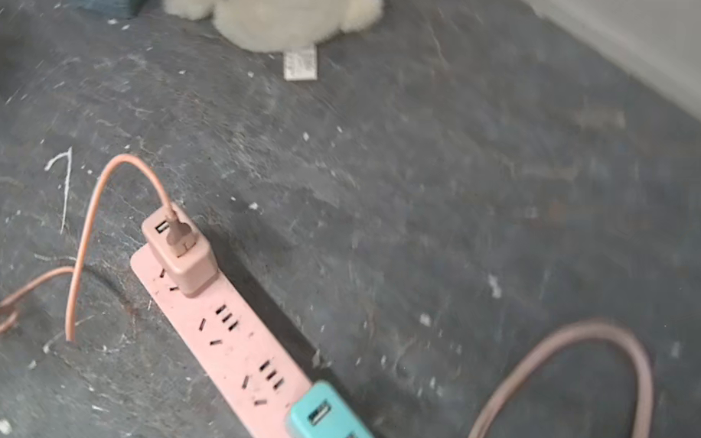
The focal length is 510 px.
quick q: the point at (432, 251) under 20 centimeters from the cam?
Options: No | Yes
No
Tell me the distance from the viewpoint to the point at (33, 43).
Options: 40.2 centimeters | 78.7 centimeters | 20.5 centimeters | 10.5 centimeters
40.2 centimeters
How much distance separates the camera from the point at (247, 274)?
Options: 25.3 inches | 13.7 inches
13.7 inches
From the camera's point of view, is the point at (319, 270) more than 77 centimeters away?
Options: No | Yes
No
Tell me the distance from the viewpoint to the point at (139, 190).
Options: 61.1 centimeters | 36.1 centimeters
36.1 centimeters
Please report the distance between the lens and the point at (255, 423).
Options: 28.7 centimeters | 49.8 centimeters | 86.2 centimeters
28.7 centimeters
